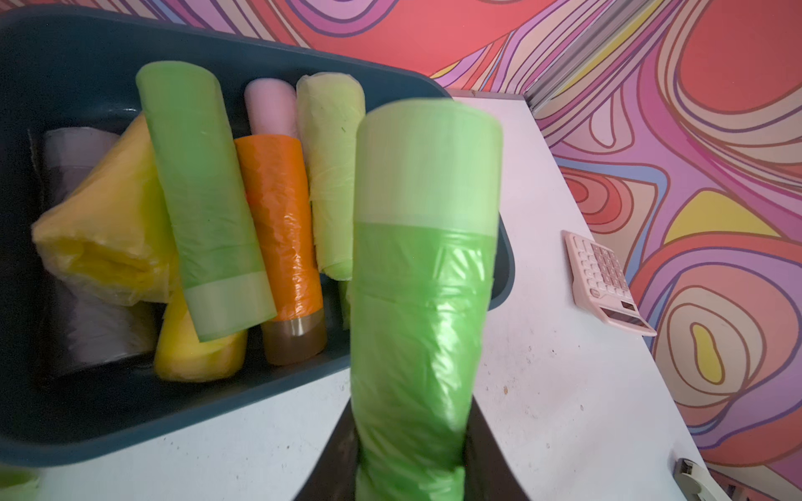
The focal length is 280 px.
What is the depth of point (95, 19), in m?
0.180
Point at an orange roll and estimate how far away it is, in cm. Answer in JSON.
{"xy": [271, 157], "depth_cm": 19.0}
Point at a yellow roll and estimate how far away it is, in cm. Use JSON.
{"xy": [188, 360], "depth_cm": 17.3}
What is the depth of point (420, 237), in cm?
6.5
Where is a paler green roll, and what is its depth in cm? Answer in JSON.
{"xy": [427, 143], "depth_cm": 6.4}
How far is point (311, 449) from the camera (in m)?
0.218
